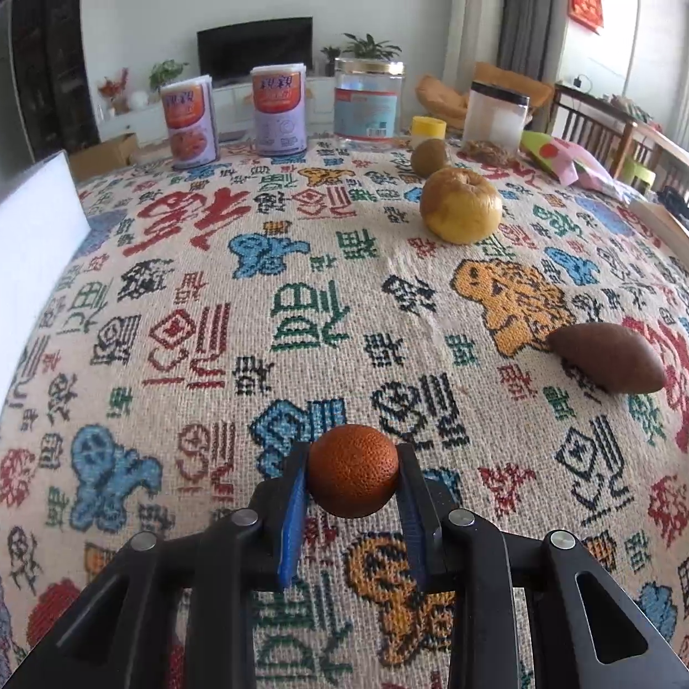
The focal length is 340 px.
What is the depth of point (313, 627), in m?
0.10
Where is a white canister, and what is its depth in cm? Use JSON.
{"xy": [496, 118], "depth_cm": 34.0}
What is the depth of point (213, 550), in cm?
6.2
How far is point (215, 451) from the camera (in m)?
0.14
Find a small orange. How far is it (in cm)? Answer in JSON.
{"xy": [354, 469], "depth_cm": 9.7}
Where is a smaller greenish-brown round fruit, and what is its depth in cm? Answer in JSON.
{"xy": [429, 158], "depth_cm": 30.1}
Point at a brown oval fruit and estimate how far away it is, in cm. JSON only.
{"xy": [609, 356], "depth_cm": 15.4}
